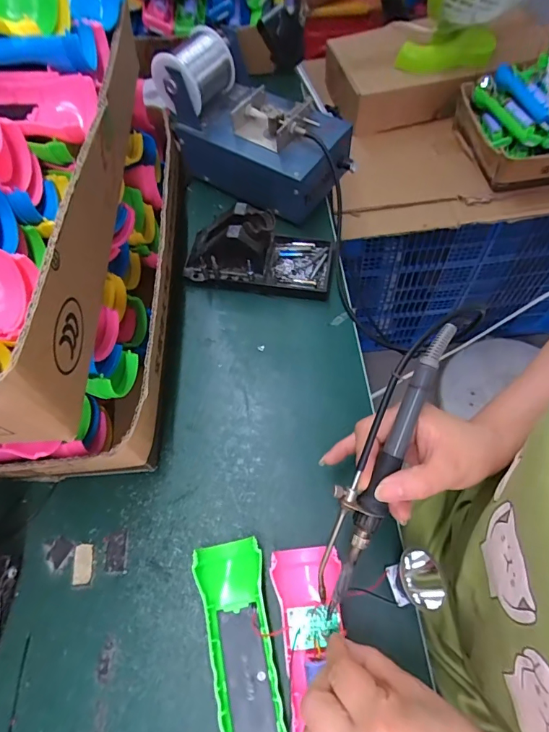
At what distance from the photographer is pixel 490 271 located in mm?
950

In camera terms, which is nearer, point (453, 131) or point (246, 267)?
point (246, 267)

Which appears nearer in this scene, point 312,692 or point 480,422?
point 312,692

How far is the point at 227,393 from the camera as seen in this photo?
410mm

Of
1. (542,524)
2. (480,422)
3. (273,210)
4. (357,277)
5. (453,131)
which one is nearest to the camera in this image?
(542,524)

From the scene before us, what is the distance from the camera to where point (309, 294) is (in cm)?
44.7

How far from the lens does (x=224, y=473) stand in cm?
37.3

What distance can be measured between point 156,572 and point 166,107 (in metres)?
0.49

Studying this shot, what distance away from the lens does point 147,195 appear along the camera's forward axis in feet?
1.46

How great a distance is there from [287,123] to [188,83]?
0.11 meters

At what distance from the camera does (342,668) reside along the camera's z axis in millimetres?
240

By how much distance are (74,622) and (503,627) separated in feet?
0.99

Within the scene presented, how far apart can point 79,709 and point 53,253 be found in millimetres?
316

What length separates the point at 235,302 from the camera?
0.46m

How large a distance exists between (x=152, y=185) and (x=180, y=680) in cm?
45.1

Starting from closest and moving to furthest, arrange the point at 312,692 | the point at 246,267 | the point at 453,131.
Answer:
the point at 312,692, the point at 246,267, the point at 453,131

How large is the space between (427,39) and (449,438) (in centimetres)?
83.4

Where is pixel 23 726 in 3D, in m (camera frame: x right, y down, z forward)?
(-0.178, 0.256, 0.297)

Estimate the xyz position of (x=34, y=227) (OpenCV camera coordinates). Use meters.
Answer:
(-0.170, -0.098, 0.296)

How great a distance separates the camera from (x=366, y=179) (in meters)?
0.91

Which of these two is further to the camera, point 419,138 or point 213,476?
point 419,138

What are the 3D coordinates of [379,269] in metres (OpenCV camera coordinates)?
(0.233, -0.214, 0.929)

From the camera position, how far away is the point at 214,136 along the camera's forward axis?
47.6 centimetres
